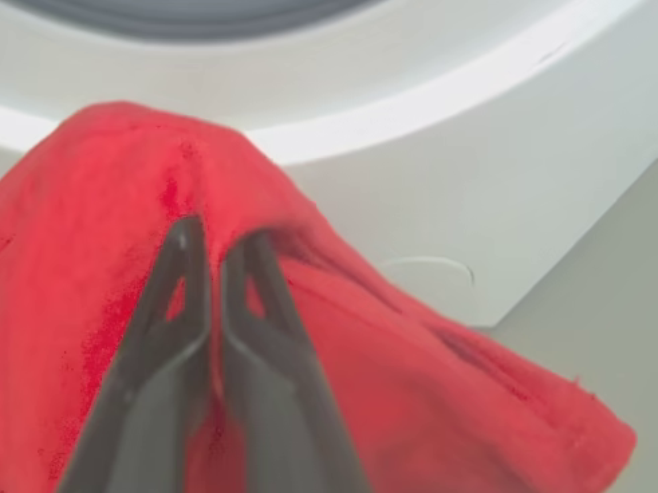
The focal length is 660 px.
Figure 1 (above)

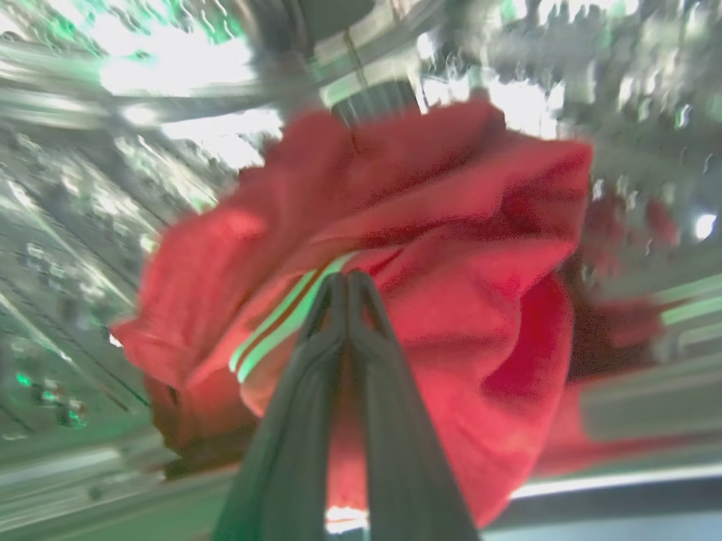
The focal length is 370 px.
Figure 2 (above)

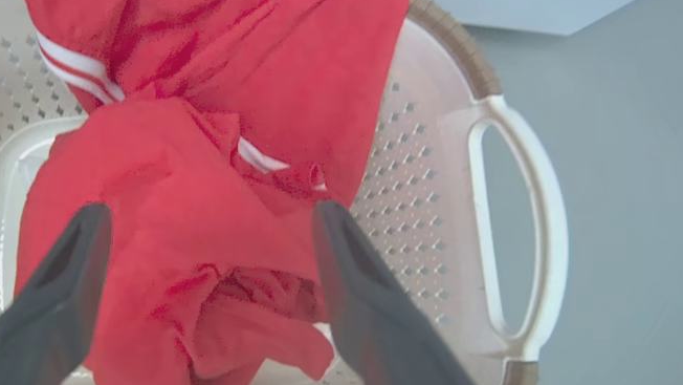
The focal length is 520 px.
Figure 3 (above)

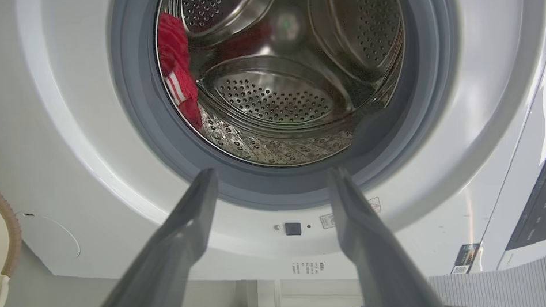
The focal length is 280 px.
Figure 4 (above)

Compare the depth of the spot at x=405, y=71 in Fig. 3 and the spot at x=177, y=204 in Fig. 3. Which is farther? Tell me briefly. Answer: The spot at x=405, y=71 in Fig. 3 is the more distant one.
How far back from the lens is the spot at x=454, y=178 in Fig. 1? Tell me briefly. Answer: Around 0.417 meters.
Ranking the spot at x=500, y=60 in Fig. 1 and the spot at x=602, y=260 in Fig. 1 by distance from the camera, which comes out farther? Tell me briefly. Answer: My answer is the spot at x=602, y=260 in Fig. 1.
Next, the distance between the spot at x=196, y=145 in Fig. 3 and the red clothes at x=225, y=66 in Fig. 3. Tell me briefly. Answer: It comes to 0.054 meters.
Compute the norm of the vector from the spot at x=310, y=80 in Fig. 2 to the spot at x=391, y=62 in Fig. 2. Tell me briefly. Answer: My estimate is 0.066 meters.
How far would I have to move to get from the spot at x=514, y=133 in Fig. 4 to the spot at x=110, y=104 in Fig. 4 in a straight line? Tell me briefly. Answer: My estimate is 0.434 meters.
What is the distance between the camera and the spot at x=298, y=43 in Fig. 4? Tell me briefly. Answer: Roughly 0.650 meters from the viewpoint.
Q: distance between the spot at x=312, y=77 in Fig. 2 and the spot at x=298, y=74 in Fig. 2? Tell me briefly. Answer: They're about 0.012 meters apart.
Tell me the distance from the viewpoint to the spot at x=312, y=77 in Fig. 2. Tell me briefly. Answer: 0.296 meters from the camera.
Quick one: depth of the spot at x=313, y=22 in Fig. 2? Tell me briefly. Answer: It's 0.283 meters away.
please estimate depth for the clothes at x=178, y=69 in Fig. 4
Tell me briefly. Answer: Estimated at 0.398 meters.
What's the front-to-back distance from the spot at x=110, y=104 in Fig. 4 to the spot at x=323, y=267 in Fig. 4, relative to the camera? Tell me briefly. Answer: Just about 0.075 meters.
